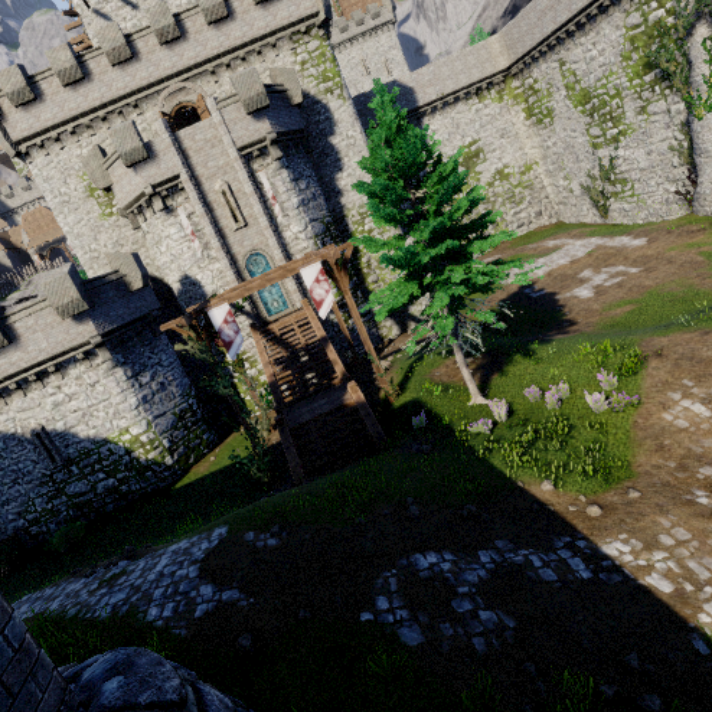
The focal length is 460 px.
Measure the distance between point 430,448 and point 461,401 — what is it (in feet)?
13.7

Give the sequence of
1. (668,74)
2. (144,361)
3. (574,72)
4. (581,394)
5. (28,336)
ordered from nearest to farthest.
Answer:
(581,394) → (28,336) → (144,361) → (668,74) → (574,72)

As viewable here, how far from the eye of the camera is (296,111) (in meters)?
26.3

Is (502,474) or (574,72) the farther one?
(574,72)

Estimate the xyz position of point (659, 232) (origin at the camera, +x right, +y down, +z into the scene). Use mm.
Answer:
(16921, -6979, 27426)

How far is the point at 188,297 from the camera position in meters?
26.8

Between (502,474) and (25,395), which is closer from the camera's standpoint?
(502,474)

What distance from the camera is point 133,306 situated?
2255 cm

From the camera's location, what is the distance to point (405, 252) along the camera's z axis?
1450cm

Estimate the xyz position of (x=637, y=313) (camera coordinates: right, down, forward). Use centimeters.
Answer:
(1190, -185, 2079)

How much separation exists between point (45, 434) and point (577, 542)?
23085mm

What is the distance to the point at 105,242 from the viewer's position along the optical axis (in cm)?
2721

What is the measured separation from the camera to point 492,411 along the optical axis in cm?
1629

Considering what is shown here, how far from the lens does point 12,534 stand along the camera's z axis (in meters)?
22.2

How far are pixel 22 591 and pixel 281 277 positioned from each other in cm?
1703

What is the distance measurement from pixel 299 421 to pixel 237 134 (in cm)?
1645

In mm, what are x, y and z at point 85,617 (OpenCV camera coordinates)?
(-5688, 5485, 9348)

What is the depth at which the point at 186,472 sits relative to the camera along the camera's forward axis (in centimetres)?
2413

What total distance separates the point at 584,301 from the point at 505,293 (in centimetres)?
583

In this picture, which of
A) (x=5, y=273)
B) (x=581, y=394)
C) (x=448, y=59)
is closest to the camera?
(x=581, y=394)

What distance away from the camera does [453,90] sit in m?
37.1

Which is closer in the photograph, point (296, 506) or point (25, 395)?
point (296, 506)

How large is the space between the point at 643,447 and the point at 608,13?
28.3 m
